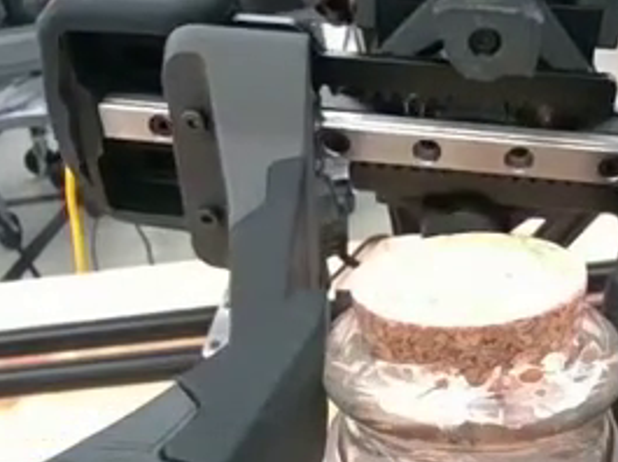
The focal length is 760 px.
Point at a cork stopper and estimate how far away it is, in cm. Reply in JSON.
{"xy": [467, 299], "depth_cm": 8.7}
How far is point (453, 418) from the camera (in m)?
0.079
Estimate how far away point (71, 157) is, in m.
0.172
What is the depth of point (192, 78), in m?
0.147
